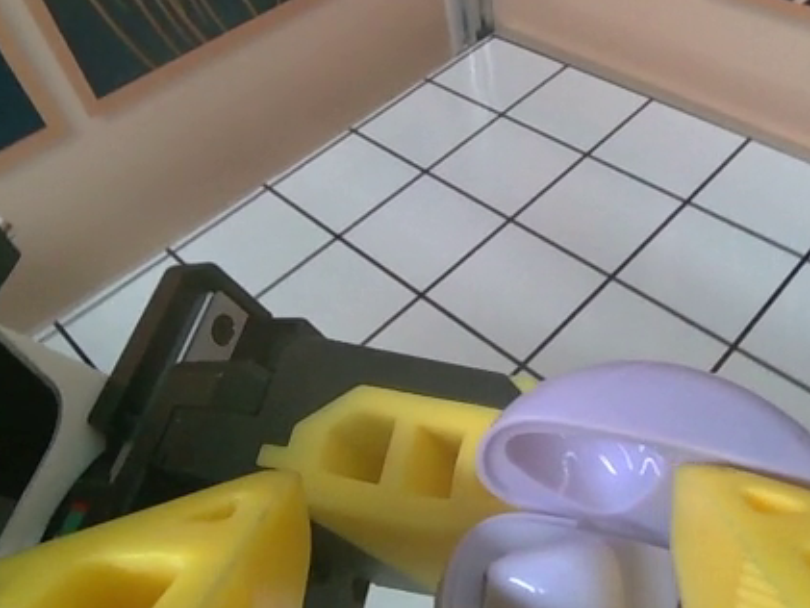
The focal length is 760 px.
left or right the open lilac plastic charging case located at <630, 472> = Right
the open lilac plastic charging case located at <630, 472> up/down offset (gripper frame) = Up: 3mm
